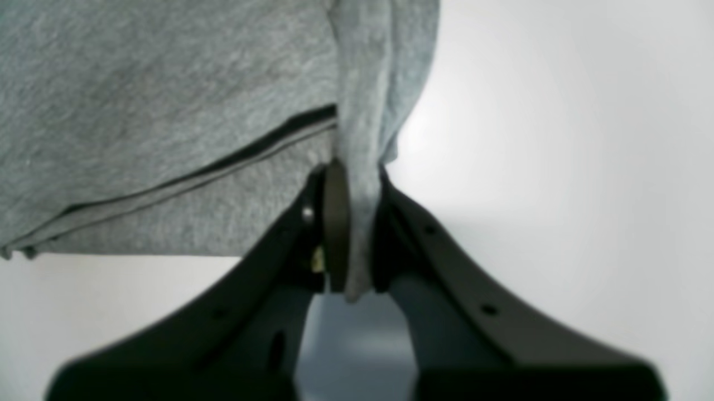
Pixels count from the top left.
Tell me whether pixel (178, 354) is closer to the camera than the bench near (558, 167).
Yes.

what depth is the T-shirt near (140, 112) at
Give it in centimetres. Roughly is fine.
About 13cm.

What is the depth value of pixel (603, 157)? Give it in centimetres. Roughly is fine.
About 11cm.

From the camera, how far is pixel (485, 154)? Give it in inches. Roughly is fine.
About 5in.

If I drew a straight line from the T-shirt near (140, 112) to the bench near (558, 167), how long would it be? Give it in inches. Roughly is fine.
About 7in.

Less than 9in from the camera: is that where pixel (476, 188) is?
Yes.

